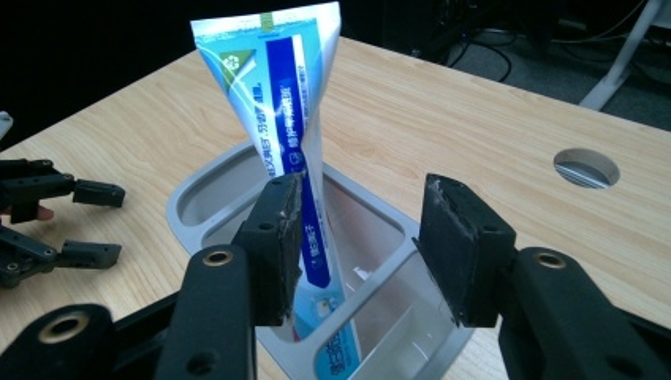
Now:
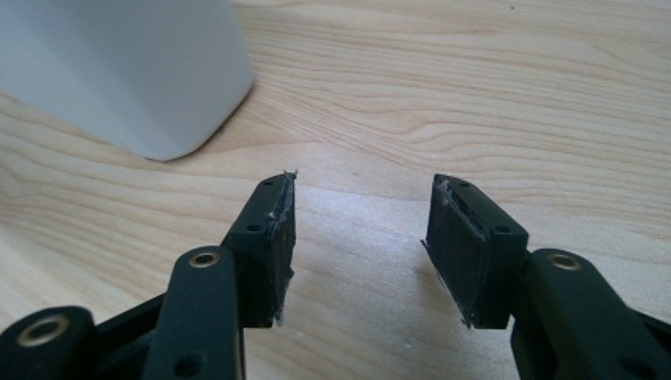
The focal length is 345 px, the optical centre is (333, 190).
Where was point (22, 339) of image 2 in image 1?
on the gripper
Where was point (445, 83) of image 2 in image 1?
out of view
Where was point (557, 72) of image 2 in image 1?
out of view
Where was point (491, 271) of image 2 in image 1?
on the gripper
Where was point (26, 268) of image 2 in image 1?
out of view
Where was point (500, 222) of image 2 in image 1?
on the gripper
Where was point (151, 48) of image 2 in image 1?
out of view
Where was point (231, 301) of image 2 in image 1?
on the gripper
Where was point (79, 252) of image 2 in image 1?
out of view
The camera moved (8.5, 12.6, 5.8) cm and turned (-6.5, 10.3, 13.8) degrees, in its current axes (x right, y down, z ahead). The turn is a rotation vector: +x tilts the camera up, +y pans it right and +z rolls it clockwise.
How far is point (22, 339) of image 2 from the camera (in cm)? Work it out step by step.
In image 1: it moves with the camera, so can't triangulate
Depth by eye ≈ 5.2 cm
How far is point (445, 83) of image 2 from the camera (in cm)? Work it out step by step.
In image 1: out of view, so can't triangulate
Depth by eye ≈ 15.9 cm
